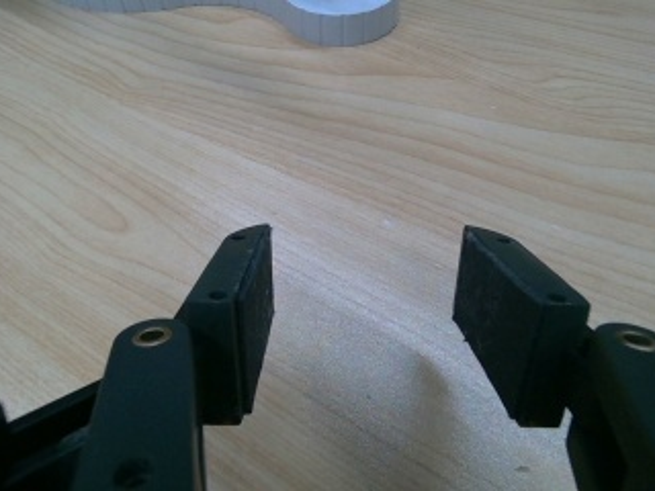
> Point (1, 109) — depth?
18.6 cm
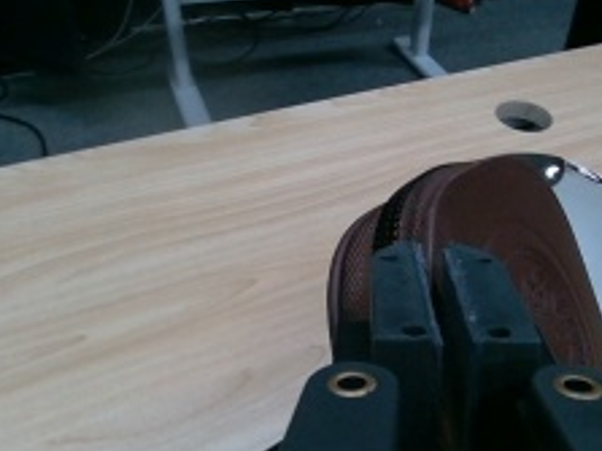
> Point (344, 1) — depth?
224.5 cm
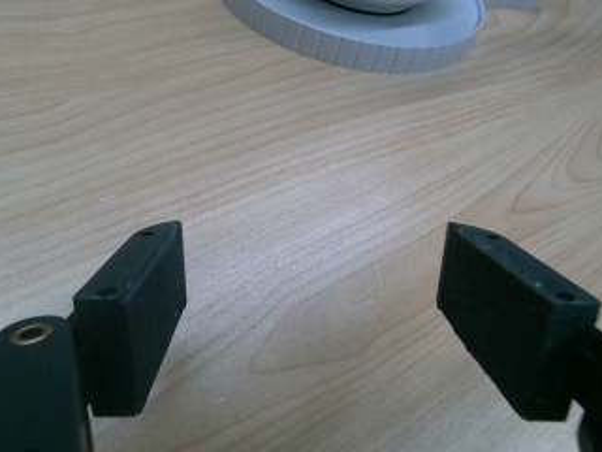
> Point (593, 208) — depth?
18.8 cm
